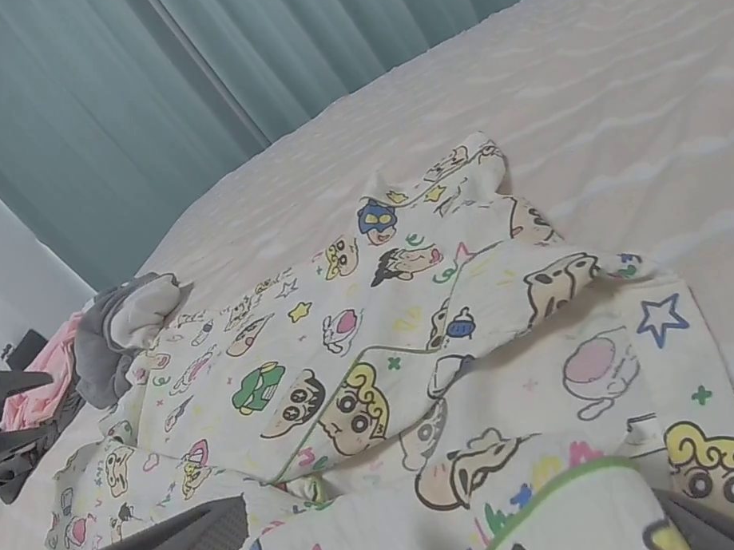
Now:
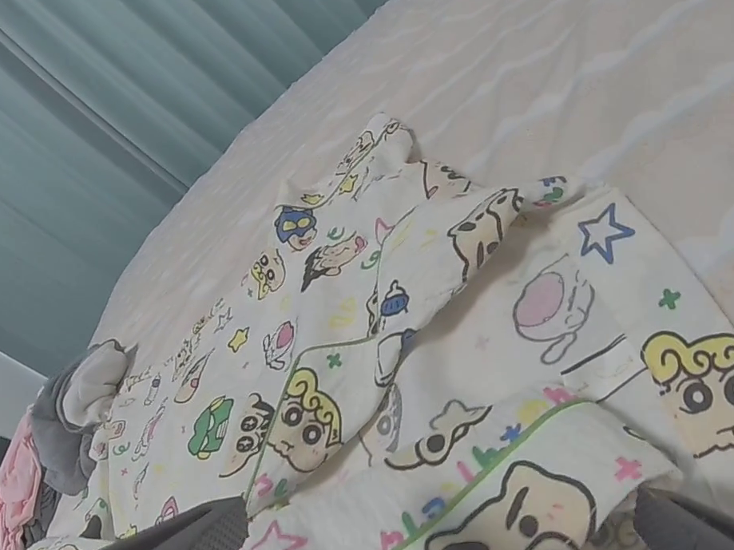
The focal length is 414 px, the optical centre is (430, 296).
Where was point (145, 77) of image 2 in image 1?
[251, 28]
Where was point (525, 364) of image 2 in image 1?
[564, 414]
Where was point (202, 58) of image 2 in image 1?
[310, 22]
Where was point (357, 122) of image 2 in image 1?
[454, 131]
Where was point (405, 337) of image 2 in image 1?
[464, 361]
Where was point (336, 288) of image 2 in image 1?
[406, 293]
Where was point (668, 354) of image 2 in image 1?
[687, 442]
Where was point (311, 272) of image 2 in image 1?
[385, 271]
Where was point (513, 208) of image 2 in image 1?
[589, 275]
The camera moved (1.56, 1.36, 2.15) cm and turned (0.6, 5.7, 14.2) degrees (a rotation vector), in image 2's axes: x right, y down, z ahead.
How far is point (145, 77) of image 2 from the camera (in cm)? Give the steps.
In image 1: (251, 28)
Lens distortion: too large to triangulate
Depth ~ 119.6 cm
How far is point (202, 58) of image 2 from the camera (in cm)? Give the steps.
In image 1: (310, 22)
Lens distortion: too large to triangulate
Depth ~ 122.0 cm
